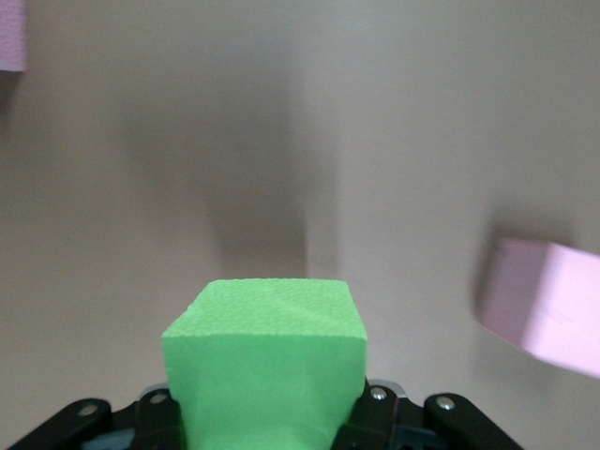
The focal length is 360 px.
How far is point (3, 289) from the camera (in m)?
0.259
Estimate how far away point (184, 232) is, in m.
0.256
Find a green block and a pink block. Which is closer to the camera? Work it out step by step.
Green block: at (265, 355), depth: about 12.0 cm
Pink block: at (540, 307), depth: about 20.7 cm
Compare the depths: 12.0 < 20.7
Closer to the camera: green block
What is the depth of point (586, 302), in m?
0.201
